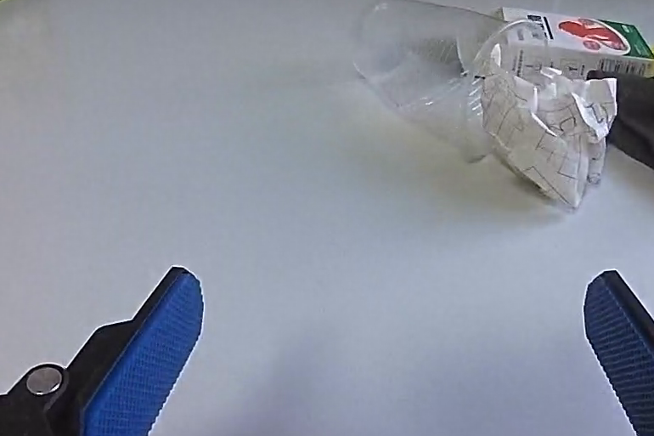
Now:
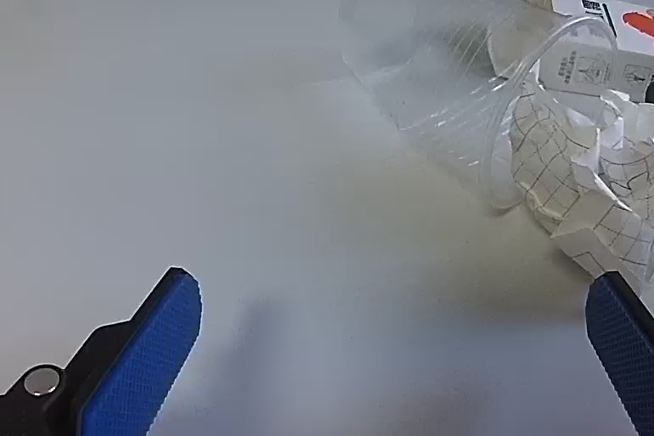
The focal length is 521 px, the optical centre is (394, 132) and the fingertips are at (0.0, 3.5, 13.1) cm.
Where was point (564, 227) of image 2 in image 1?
[516, 151]
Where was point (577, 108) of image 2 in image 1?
[519, 78]
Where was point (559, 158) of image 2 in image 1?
[512, 110]
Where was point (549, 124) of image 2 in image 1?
[505, 89]
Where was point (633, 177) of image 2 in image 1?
[563, 120]
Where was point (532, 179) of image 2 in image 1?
[496, 128]
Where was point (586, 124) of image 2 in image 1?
[527, 85]
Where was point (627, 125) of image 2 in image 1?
[558, 88]
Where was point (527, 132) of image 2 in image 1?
[492, 97]
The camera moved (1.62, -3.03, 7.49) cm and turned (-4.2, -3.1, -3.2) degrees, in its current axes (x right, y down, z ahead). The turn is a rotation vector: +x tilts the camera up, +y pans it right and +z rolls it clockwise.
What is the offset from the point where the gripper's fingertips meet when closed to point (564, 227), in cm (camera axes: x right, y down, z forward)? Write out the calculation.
Same point in image 1: (516, 151)
Lens distortion: small
With the camera's turn undone = (516, 151) rotated by (4.2, 3.1, 3.2) degrees = (546, 120)
Disparity in y = 120 - 227 = -107 px
Pixels from centre = 120 - 132 = -12 px
Depth = (focal length * move down - pixels from centre * move ahead) / disparity = (521 * (-3.03) - (-12) * 7.49) / (-107) = (-1578.63 - (-89.88)) / (-107) = -1488.75 / (-107) = 13.9 cm
Right of the camera ≈ 4.8 cm
Down from the camera ≈ 2.7 cm
From the fingertips = (right, down, depth) - fingertips = (4.8, 2.7, 13.9) - (0.0, 3.5, 13.1) = (4.8, -0.8, 0.8) cm
Between the fingers? maybe
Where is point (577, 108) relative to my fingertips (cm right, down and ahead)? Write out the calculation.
Same point in image 1: (519, 78)
Lens distortion: small
With the camera's turn undone = (519, 78) rotated by (4.2, 3.1, 3.2) degrees = (555, 46)
Disparity in y = 46 - 108 = -62 px
Pixels from centre = 46 - 132 = -86 px
Depth = (focal length * move down - pixels from centre * move ahead) / disparity = (521 * (-3.03) - (-86) * 7.49) / (-62) = (-1578.63 - (-644.14)) / (-62) = -934.49 / (-62) = 15.1 cm
Right of the camera ≈ 5.5 cm
Down from the camera ≈ -0.7 cm
From the fingertips = (right, down, depth) - fingertips = (5.5, -0.7, 15.1) - (0.0, 3.5, 13.1) = (5.5, -4.2, 2.0) cm
Between the fingers? no
